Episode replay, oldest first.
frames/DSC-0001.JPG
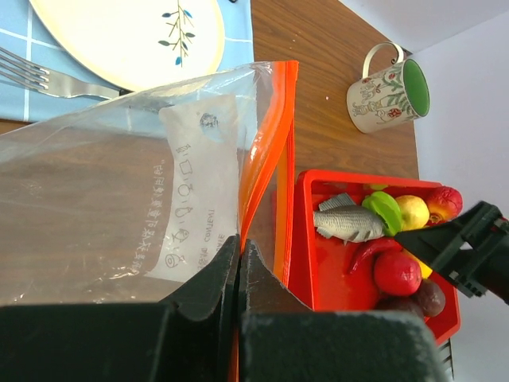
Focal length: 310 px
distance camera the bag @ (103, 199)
That's 11.1 inches.

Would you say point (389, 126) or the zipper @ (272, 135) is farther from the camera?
Point (389, 126), it's more distant.

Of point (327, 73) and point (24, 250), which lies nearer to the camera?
Looks like point (24, 250).

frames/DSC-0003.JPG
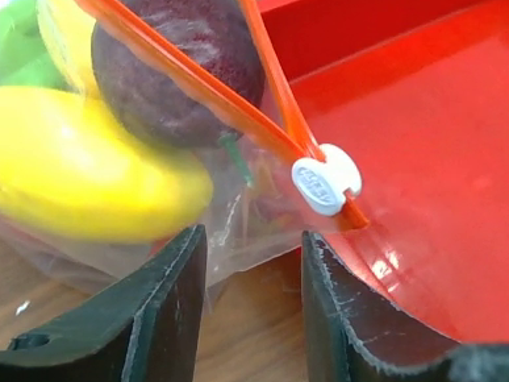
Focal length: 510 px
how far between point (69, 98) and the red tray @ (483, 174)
approx 11.2 inches

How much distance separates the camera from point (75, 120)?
Approximately 7.6 inches.

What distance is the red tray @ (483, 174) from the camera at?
Somewhere near 14.1 inches.

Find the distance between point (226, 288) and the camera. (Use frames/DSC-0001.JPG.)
Around 3.5 inches.

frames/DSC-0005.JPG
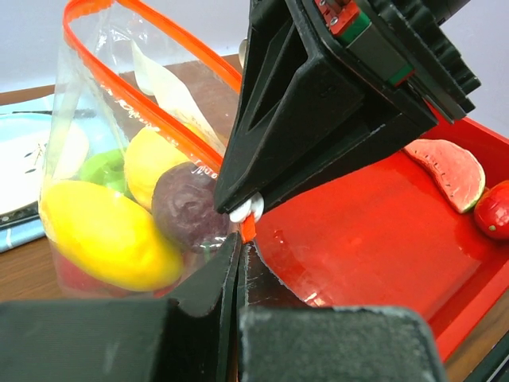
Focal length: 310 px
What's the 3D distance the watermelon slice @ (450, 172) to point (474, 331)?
Looks like 9.1 inches.

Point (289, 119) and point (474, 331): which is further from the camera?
Farther: point (474, 331)

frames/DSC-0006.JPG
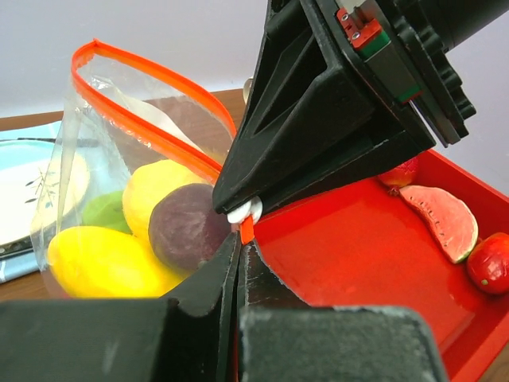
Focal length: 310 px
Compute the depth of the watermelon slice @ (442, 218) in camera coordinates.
I'd estimate 18.6 inches.

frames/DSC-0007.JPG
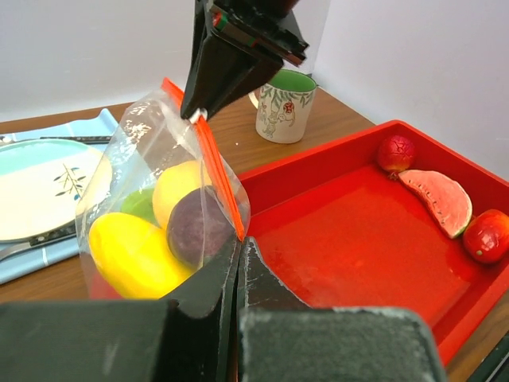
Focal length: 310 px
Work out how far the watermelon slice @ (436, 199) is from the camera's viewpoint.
Approximately 20.2 inches.

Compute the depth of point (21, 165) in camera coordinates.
Point (21, 165) sits about 18.0 inches away.

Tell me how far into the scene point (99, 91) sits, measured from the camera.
Approximately 24.5 inches.

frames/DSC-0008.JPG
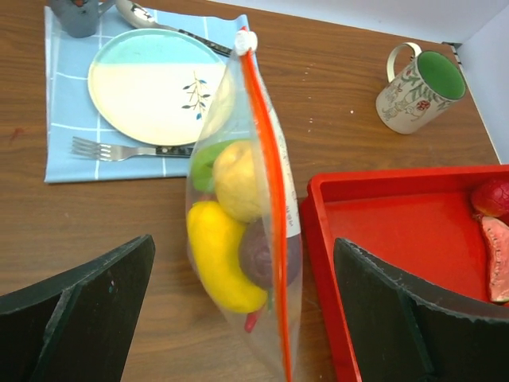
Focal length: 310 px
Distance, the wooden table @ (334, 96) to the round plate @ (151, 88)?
It's about 12.6 inches.

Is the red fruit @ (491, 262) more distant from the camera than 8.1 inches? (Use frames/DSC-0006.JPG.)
Yes

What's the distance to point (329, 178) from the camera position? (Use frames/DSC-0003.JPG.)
4.8 inches or so.

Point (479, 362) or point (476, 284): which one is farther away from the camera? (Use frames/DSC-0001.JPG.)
I'd go with point (479, 362).

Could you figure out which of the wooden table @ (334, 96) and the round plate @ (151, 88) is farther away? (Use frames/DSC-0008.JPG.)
The wooden table is deeper.

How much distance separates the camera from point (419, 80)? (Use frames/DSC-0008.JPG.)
19.5 inches or so.

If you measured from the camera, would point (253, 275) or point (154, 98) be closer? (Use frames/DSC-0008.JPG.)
Should be point (253, 275).

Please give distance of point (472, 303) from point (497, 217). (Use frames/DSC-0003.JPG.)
approx 2.7 inches

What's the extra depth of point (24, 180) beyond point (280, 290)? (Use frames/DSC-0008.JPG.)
Point (24, 180) is 5.6 inches farther back.

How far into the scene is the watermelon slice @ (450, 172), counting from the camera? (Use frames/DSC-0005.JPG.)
I'd estimate 18.0 inches.

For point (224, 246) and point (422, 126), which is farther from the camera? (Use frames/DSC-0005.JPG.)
point (224, 246)

